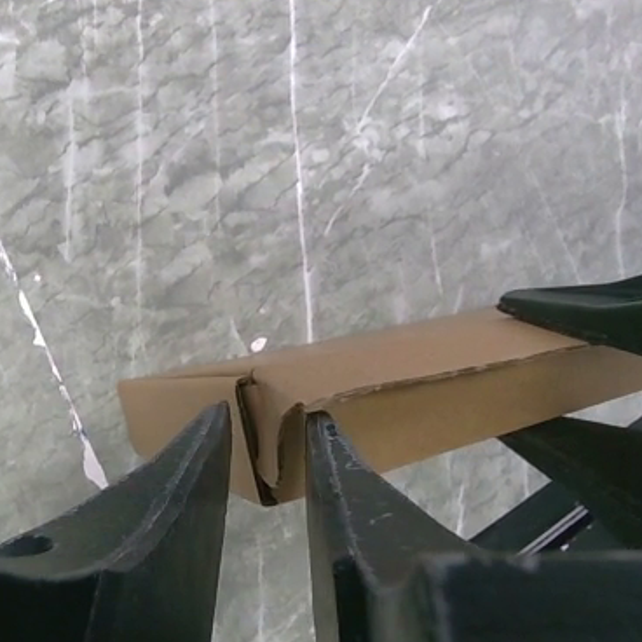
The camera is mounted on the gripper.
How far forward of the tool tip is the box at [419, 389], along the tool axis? 2.2 centimetres
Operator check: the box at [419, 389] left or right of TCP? Right
